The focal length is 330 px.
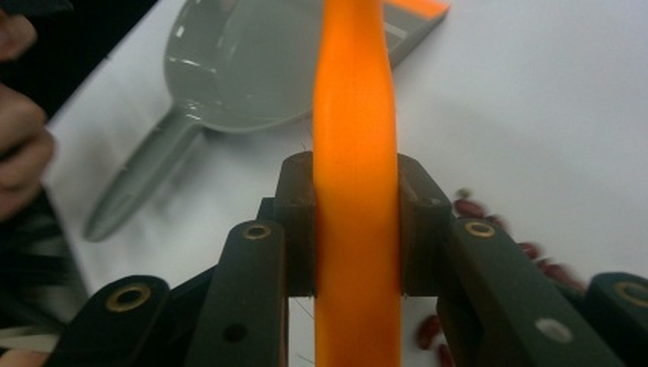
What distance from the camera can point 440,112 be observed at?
0.592 feet

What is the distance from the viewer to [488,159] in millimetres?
164

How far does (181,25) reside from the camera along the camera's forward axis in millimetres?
249

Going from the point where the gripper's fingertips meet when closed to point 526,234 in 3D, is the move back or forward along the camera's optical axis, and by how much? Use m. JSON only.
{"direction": "forward", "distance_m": 0.036}

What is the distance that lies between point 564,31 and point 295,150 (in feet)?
0.52

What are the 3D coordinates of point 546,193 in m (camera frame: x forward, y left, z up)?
(0.150, -0.102, -0.004)

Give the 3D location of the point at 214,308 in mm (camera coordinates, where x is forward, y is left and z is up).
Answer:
(50, 16, -19)

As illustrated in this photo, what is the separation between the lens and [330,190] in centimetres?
7.0

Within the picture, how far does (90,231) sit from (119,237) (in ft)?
0.14

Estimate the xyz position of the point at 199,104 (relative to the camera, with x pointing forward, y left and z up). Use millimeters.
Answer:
(223, 83, 54)

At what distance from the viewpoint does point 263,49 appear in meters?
0.24

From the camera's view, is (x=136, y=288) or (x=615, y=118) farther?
(x=615, y=118)

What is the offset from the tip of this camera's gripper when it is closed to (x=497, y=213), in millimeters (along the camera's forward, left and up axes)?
(43, -73, -5)

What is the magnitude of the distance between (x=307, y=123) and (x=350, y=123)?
0.14 metres

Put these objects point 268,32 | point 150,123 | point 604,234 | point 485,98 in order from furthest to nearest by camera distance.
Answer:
point 150,123 > point 268,32 > point 485,98 > point 604,234

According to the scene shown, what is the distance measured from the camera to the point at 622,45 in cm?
15.5

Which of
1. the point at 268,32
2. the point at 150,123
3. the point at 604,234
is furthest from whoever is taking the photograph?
the point at 150,123

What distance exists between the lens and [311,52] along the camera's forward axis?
226mm

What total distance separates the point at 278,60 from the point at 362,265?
0.659 feet

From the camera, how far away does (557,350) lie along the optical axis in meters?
0.04

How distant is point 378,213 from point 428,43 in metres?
0.16

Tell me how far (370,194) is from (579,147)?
0.443 feet

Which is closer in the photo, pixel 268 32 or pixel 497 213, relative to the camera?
pixel 497 213

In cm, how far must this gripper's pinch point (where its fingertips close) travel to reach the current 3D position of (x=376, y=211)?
4.2

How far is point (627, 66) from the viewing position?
0.499 ft

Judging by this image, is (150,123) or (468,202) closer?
(468,202)

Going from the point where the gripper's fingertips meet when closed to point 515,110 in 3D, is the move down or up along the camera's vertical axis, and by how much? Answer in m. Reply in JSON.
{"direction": "up", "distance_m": 0.045}
